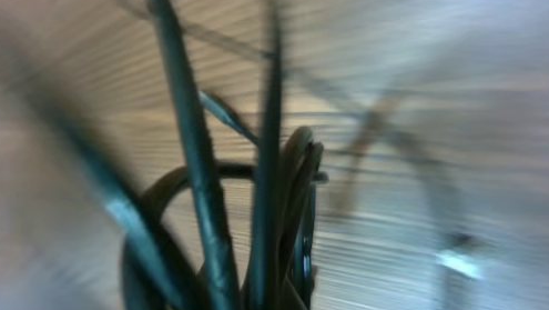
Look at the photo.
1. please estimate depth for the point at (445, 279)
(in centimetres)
~20.0 centimetres
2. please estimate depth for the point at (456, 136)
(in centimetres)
~18.2 centimetres
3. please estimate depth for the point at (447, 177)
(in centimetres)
~18.8 centimetres
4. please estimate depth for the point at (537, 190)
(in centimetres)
~17.2 centimetres
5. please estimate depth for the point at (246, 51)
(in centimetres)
~22.5 centimetres
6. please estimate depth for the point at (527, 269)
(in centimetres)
~18.1 centimetres
